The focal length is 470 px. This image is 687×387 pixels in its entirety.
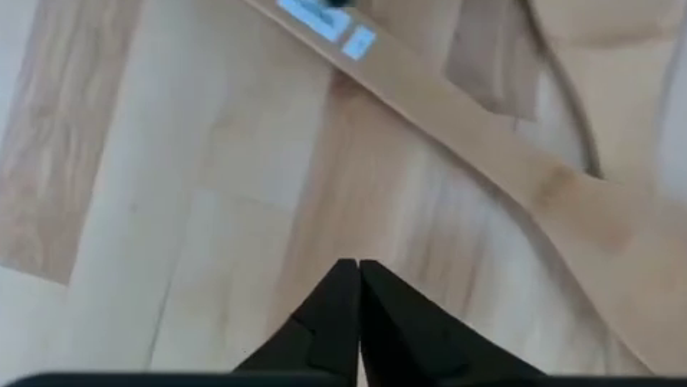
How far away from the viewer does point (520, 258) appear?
19.1 centimetres

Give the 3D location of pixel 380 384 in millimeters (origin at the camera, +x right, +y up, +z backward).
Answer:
(6, -34, -83)

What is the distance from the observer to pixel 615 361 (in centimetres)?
18.9

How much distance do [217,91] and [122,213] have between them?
0.066m

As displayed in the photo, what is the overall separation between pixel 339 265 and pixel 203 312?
113 millimetres

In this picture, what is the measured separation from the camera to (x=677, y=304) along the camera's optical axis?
0.621ft

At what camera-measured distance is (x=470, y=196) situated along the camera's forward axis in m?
0.192

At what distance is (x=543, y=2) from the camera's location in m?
0.192

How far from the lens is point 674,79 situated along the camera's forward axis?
0.632 feet

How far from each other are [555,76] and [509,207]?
5.6 cm

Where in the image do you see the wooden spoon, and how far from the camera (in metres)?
[486, 125], 0.193 metres

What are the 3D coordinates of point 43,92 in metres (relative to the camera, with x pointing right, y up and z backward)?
(-0.131, 0.044, -0.195)

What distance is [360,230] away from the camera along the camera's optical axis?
0.192m

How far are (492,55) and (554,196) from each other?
62mm

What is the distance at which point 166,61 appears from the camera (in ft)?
0.640
